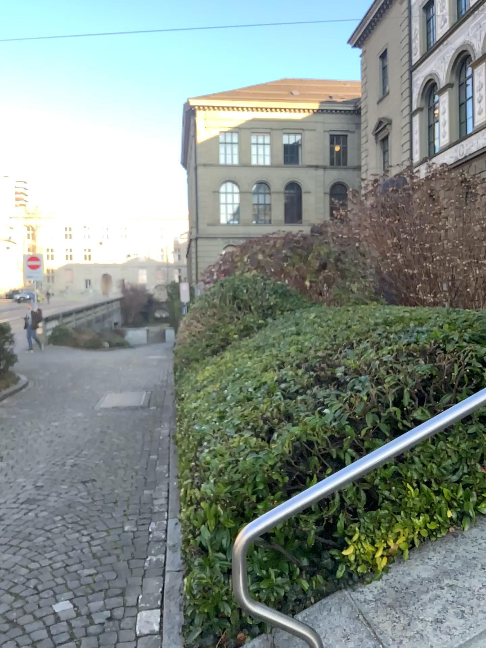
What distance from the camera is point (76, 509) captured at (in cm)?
430

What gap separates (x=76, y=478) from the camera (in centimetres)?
495

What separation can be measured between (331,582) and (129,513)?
2233 millimetres

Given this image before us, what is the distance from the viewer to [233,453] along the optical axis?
2686 mm

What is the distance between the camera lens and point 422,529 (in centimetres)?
245

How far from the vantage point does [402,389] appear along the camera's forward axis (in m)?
2.58

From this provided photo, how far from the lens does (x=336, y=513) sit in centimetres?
247

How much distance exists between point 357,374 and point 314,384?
29 centimetres

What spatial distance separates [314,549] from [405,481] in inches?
20.4

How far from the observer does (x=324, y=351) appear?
3.76 metres

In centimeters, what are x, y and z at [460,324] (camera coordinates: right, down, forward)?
(128, 4, 319)

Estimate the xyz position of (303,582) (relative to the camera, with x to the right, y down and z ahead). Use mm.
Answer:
(273, 1171, 2400)

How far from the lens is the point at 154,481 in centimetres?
495

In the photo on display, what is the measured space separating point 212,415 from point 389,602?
5.54 feet

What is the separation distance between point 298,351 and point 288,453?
1674mm

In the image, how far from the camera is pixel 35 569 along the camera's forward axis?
339 centimetres

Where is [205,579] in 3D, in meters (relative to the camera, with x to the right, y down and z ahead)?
(-0.18, 1.25, 2.58)

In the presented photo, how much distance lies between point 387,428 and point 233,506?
79 cm
